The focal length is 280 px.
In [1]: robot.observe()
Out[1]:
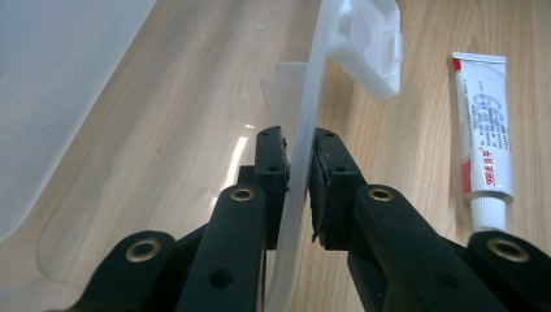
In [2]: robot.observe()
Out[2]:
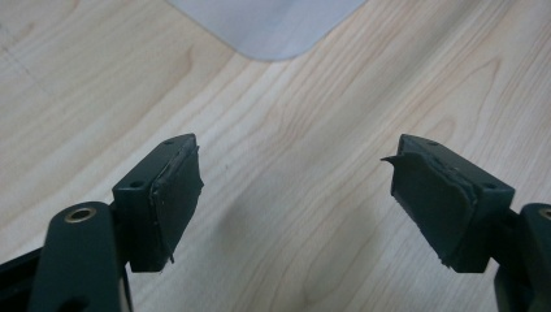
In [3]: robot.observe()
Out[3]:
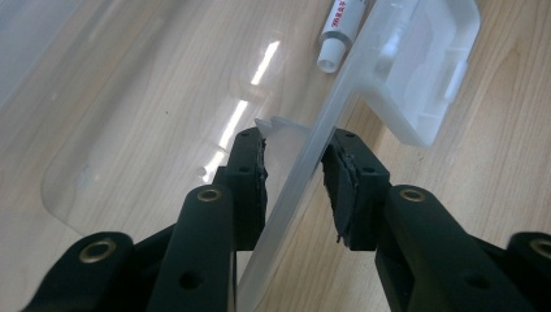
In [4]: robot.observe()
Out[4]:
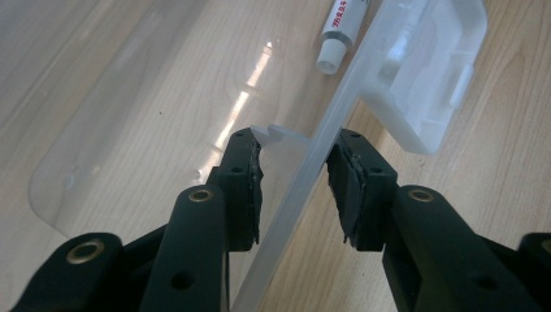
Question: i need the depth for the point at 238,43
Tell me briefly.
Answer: The point at 238,43 is at a depth of 7.8 inches.

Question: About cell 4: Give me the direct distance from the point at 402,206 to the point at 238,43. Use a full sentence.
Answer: The 3D distance between the point at 402,206 and the point at 238,43 comes to 6.6 inches.

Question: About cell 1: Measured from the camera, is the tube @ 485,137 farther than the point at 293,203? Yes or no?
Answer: yes

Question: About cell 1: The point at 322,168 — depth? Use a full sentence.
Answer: Seen from the camera, the point at 322,168 lies at a depth of 3.5 inches.

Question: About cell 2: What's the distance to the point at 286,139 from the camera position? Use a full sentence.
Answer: The point at 286,139 lies at roughly 5.2 inches from the camera.

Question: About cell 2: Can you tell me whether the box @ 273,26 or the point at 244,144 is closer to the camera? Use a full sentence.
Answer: Between the box @ 273,26 and the point at 244,144, the one closer to the camera is the point at 244,144.

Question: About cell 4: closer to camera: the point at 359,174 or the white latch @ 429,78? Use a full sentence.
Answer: Between the point at 359,174 and the white latch @ 429,78, the one closer to the camera is the point at 359,174.

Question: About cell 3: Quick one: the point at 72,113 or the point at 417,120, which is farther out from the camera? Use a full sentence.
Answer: Of the point at 417,120 and the point at 72,113, the one farther from the camera is the point at 72,113.

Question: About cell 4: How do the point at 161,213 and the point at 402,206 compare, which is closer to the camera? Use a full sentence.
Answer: Of the point at 161,213 and the point at 402,206, the camera is closer to the point at 402,206.

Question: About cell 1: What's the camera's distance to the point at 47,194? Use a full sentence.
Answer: The point at 47,194 lies at roughly 8.1 inches from the camera.

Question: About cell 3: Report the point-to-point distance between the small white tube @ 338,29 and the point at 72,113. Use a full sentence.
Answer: The distance from the small white tube @ 338,29 to the point at 72,113 is 7.8 inches.

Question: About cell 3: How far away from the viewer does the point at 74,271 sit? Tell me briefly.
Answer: The scene depth at the point at 74,271 is 2.1 inches.

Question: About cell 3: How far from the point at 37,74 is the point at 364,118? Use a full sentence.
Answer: The straight-line distance between the point at 364,118 and the point at 37,74 is 9.9 inches.

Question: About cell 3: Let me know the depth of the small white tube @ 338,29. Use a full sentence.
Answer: The camera is separated from the small white tube @ 338,29 by 6.7 inches.

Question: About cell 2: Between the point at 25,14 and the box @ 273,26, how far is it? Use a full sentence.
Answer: The distance from the box @ 273,26 to the point at 25,14 is 6.3 inches.

